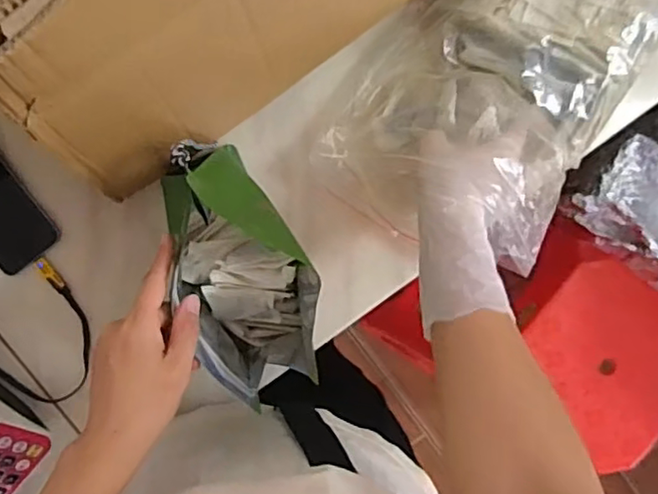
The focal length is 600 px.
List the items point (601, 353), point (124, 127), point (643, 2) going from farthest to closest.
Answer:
point (601, 353) → point (643, 2) → point (124, 127)

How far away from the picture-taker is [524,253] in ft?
1.82

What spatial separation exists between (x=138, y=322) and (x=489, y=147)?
0.34 meters

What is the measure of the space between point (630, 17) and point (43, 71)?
18.81 inches

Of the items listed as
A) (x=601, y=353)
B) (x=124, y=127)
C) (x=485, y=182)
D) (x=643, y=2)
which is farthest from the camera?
(x=601, y=353)

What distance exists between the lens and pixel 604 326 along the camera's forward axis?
977mm

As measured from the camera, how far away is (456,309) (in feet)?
1.48

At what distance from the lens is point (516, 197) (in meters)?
0.53

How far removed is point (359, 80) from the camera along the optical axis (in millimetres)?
596

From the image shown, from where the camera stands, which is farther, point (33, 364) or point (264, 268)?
point (33, 364)

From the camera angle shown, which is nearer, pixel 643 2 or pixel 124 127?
pixel 124 127

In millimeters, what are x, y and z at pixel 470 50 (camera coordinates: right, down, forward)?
(114, -171, 573)

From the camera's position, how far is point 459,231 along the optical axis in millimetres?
474

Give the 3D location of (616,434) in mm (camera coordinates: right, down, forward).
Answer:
(416, 286, 1029)

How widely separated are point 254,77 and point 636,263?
79.3cm

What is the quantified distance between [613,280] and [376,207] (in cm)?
50.6

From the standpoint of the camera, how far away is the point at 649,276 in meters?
1.11

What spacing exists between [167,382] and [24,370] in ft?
0.88

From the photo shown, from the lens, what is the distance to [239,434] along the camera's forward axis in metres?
0.49

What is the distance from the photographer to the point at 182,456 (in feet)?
1.49

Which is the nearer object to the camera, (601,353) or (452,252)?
(452,252)

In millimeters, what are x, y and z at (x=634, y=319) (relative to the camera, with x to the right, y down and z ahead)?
(418, 106, 983)

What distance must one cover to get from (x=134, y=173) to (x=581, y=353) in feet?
2.42
